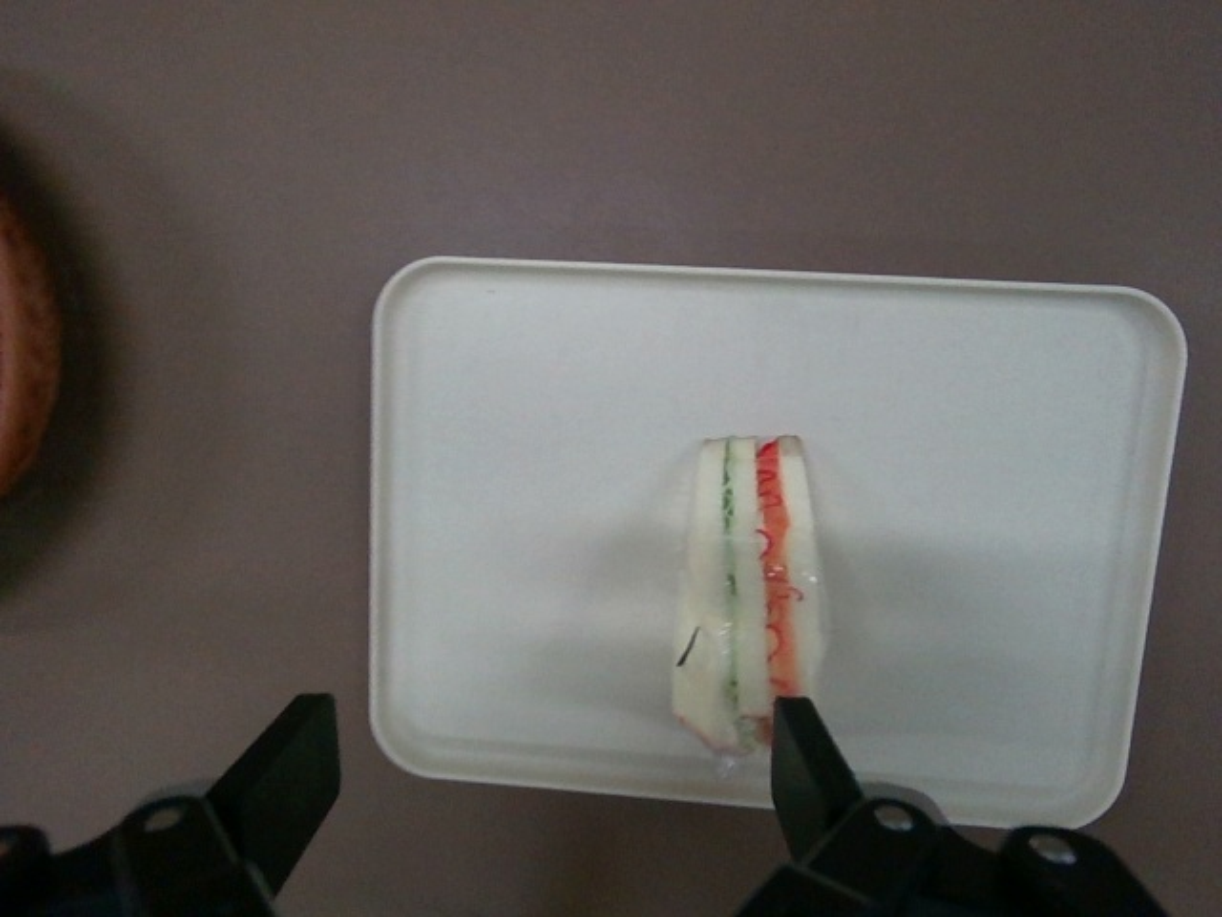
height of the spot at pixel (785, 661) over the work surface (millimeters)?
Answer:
Its height is 65 mm.
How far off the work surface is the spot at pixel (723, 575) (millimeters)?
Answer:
It's 47 mm up.
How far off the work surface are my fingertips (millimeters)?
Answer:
The drop is 208 mm.
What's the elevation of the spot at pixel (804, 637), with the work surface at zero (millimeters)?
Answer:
Its height is 60 mm.
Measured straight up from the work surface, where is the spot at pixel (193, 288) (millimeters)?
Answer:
Its height is 0 mm.
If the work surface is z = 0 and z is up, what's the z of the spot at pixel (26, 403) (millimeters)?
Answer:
Its height is 45 mm.
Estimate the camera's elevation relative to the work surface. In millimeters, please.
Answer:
It's 363 mm up.
